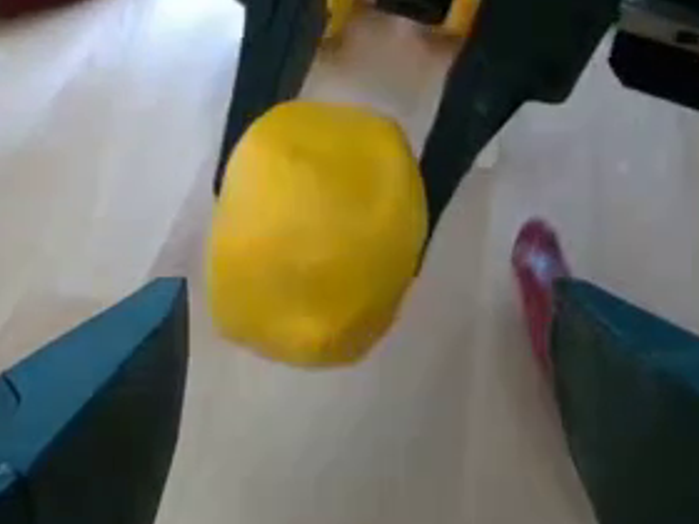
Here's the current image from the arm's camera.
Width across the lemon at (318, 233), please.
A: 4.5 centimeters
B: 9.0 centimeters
A
